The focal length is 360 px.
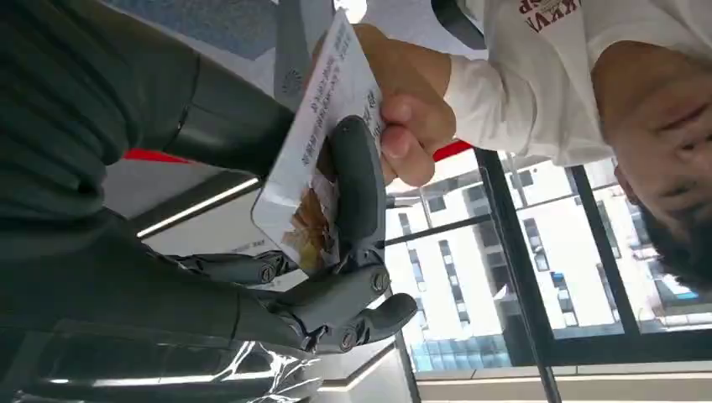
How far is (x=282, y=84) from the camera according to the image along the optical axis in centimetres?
125.1

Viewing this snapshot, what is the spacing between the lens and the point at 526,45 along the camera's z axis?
64.2 centimetres

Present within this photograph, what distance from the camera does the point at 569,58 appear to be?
0.60 meters

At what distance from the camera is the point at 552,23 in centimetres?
61.7

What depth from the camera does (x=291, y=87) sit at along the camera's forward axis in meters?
1.22

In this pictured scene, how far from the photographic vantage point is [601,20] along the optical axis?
1.845 ft

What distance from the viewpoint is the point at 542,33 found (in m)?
0.63
